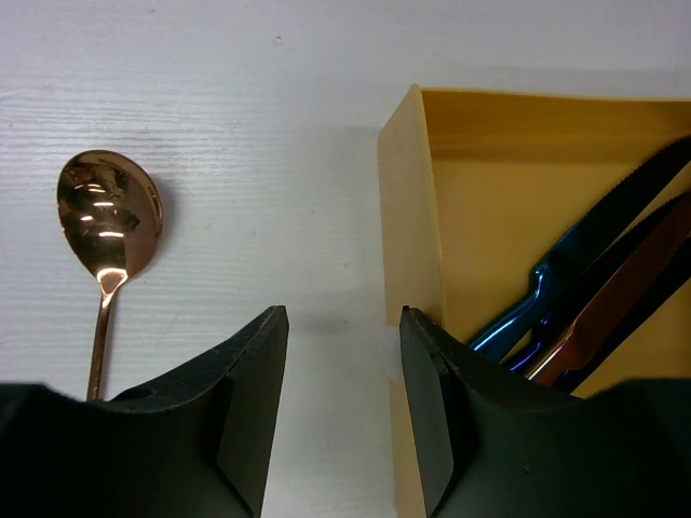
1. is it lined up with the pulled-out yellow drawer at pixel <409, 216> within 10 mm or not
No.
